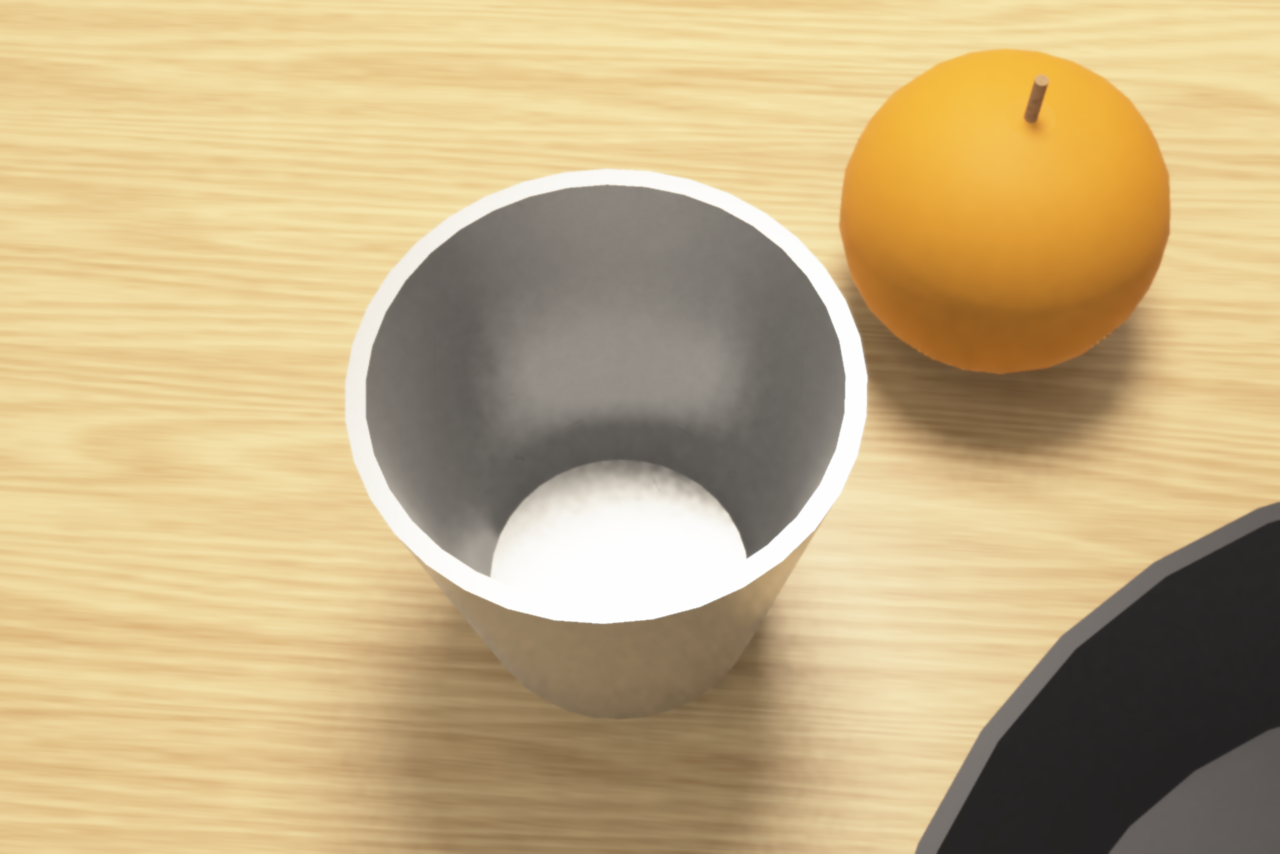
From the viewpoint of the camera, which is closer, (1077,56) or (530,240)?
(530,240)

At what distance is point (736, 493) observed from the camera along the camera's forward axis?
309 mm

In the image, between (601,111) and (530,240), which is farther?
(601,111)

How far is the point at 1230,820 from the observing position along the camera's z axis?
28.7 cm

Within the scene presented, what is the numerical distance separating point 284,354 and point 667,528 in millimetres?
90

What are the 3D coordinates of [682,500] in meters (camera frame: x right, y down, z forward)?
(0.008, 0.014, 0.318)

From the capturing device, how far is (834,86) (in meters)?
0.372

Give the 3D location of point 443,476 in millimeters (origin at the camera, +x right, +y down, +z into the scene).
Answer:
(-34, 9, 283)

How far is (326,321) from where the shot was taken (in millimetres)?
344

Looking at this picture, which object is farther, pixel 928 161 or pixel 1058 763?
pixel 928 161

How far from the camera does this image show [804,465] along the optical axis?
10.57 inches

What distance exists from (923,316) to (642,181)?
69 millimetres

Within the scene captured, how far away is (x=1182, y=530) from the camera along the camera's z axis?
318 mm

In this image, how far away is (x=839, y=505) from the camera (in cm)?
32.1

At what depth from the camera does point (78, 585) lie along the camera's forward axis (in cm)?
31.6

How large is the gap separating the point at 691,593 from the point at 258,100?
198 mm

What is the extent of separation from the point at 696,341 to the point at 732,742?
0.074m
